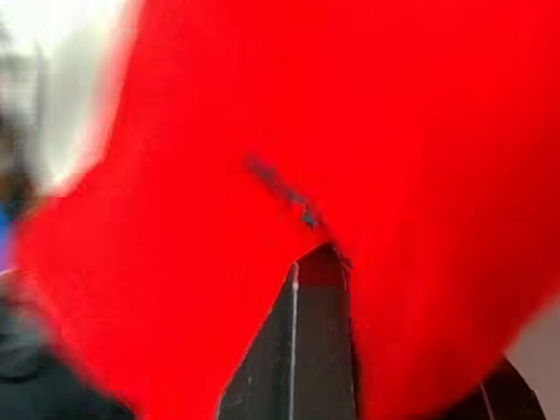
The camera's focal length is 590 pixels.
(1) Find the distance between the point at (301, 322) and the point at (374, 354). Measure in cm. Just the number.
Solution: 0.9
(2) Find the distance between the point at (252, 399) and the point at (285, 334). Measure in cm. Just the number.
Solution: 0.8
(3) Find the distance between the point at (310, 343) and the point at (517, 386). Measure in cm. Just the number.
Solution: 2.3
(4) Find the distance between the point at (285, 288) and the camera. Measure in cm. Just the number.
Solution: 7.2
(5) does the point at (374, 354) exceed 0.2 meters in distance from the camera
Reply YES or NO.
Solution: NO
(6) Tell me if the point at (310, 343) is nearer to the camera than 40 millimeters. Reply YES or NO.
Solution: NO
